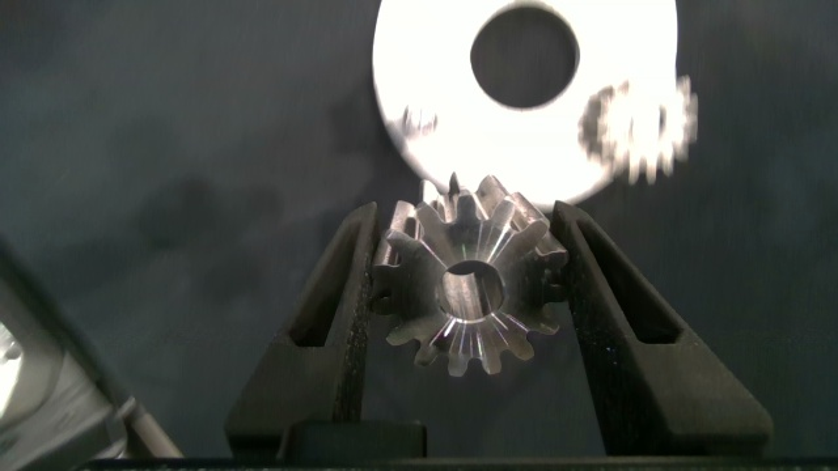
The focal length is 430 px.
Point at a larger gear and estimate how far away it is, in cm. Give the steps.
Position in the image: (469, 257)
Endpoints: (373, 276), (557, 276)
Apparent size = 557 − 373 = 184 px
Actual size ≈ 4.4 cm
Distance from the camera = focal length × actual size / apparent size = 430 × 4.4 / 184 = 10.3 cm
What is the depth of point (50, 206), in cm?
21.5
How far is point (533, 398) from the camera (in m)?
0.244
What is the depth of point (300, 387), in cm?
7.0
